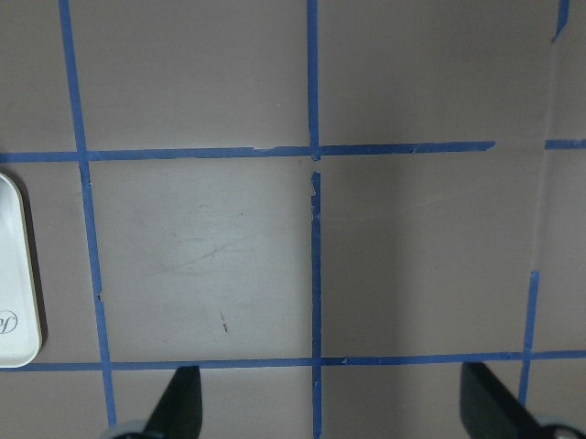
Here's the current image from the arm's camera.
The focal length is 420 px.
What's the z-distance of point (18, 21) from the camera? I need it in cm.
~41.2 cm
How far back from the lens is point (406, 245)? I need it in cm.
~45.9 cm
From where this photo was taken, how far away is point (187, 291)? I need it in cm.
~46.9 cm
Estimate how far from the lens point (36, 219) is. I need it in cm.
~45.2 cm
